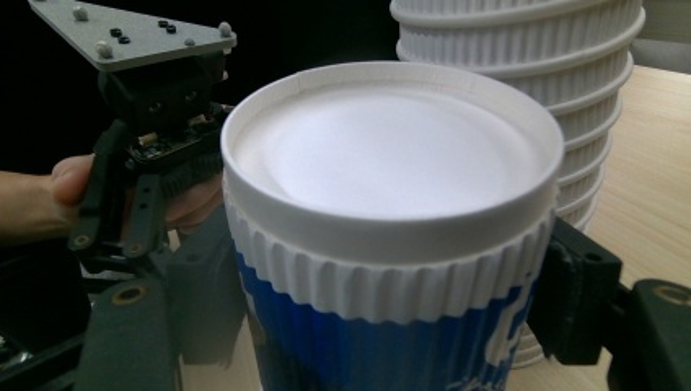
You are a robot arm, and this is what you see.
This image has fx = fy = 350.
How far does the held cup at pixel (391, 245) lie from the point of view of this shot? Roughly 0.050 meters from the viewpoint.
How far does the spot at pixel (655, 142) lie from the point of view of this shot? Roughly 0.318 meters from the viewpoint.
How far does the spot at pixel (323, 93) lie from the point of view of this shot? Roughly 0.085 meters from the viewpoint.
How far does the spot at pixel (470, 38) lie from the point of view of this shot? Roughly 0.108 meters from the viewpoint.
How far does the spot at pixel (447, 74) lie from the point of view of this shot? Roughly 0.084 meters from the viewpoint.
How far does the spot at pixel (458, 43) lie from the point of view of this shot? Roughly 0.111 meters from the viewpoint.
